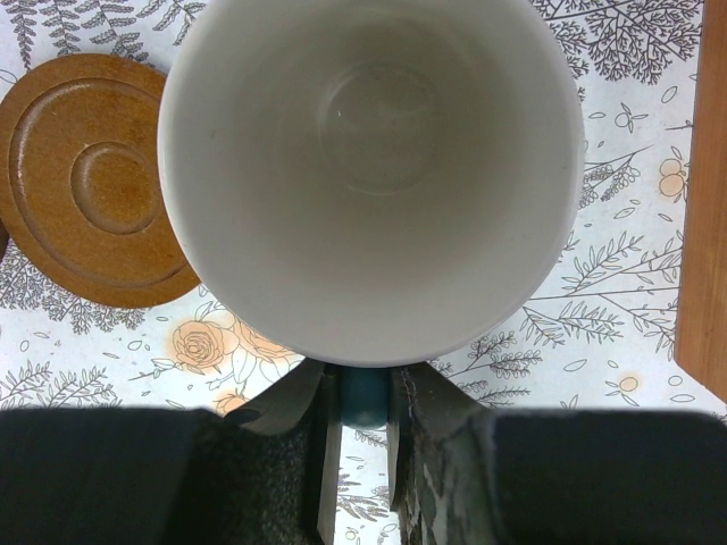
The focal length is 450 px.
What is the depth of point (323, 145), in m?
0.149
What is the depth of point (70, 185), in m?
0.195
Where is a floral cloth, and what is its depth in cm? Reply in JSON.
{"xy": [588, 343], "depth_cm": 21.4}
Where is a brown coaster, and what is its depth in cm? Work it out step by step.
Position in the image: (82, 207)
Edge pixels: (67, 57), (109, 305)
Size in pixels = √((109 − 67)² + (305 − 57)²) = 252 px
True size ≈ 10.6 cm
Depth = focal length × true size / size in pixels = 450 × 10.6 / 252 = 18.9 cm
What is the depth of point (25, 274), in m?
0.217
